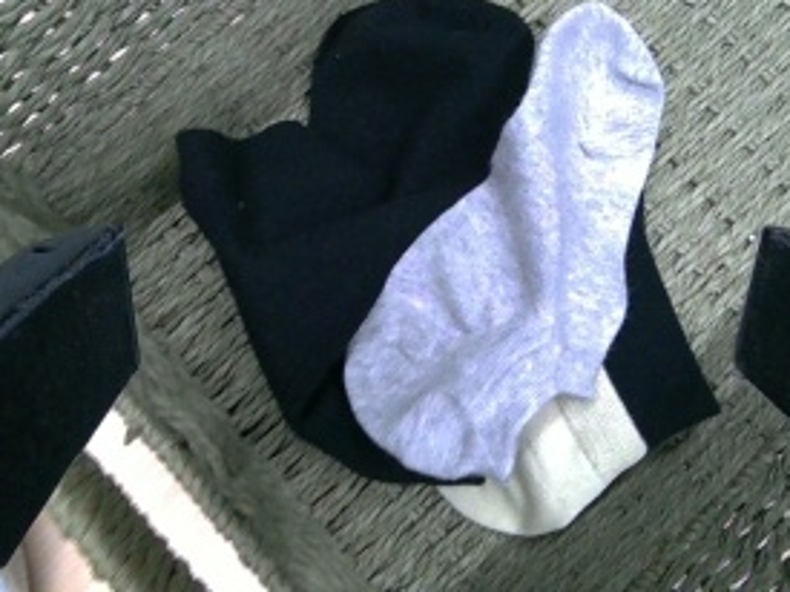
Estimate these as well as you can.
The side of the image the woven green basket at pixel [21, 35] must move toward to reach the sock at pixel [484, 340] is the right.
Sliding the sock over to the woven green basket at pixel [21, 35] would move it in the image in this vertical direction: up.
